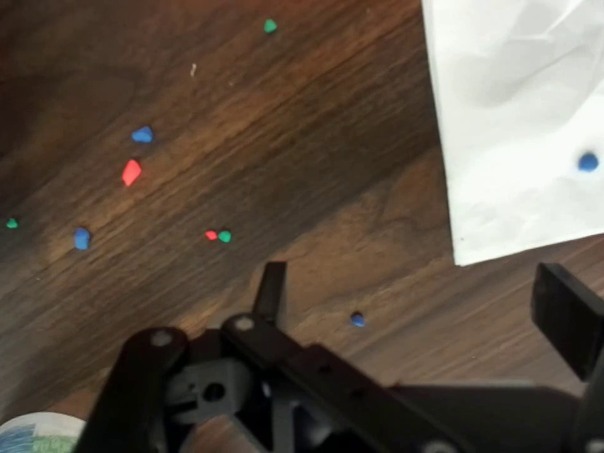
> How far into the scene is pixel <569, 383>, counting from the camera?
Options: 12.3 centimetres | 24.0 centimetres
24.0 centimetres
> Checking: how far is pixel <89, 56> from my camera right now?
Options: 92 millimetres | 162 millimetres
162 millimetres
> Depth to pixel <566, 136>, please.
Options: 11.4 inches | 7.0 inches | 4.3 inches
7.0 inches
